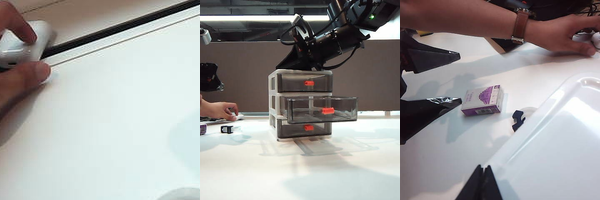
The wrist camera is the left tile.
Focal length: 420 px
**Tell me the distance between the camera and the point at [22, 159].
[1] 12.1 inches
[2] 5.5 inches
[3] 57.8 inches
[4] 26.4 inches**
1

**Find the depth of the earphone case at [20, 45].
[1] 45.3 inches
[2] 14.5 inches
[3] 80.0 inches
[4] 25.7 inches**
2

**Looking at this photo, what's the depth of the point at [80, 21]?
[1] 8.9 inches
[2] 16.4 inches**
2

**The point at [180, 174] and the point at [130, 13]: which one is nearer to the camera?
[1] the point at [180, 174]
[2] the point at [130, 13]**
1

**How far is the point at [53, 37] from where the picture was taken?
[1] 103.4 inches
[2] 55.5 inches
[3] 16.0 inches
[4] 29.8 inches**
3

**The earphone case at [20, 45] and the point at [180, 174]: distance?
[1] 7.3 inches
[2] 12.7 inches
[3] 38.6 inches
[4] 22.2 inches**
1

